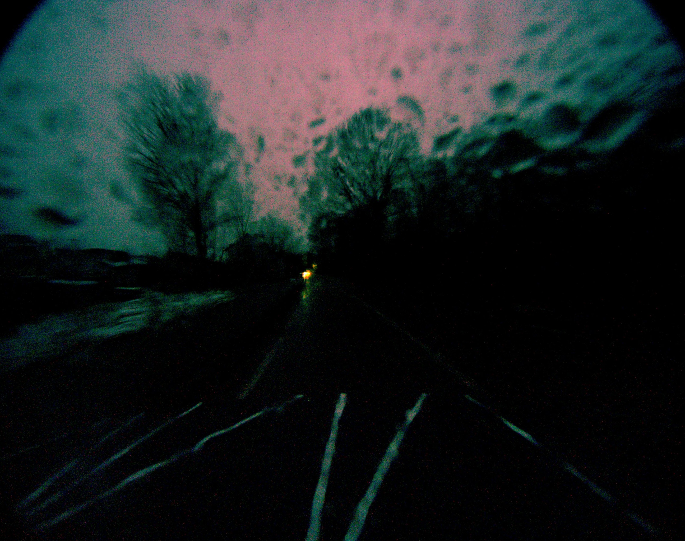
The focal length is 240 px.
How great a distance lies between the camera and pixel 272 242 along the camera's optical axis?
4639 centimetres

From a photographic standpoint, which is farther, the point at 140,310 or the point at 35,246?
the point at 35,246

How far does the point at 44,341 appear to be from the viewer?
5544 millimetres

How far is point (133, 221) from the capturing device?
19721 mm

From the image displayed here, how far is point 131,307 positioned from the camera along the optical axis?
969cm

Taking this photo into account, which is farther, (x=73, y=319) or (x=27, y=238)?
(x=27, y=238)

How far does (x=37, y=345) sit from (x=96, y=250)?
6565 centimetres

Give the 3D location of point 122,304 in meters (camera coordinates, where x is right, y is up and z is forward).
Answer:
(-9.39, -1.34, 10.19)

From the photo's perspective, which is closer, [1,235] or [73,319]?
[73,319]

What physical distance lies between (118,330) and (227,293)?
10503mm

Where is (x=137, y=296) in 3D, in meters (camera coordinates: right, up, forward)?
(-15.19, -1.71, 17.71)

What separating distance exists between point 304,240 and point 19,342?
139 ft

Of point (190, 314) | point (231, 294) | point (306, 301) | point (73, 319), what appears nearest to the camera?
point (73, 319)

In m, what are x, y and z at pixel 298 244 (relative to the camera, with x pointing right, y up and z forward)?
(-8.64, 5.55, 46.16)

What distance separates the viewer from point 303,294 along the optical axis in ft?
57.8

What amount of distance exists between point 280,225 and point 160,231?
23.5 meters

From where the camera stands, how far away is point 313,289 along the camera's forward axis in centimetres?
2126

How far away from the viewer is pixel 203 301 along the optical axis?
1322cm

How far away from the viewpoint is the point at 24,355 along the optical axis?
466 centimetres

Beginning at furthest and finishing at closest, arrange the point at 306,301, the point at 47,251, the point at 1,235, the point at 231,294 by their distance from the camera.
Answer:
the point at 47,251 → the point at 1,235 → the point at 231,294 → the point at 306,301

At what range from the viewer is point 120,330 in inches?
266

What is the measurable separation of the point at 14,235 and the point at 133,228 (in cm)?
2996

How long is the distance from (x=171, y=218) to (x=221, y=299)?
32.2 feet
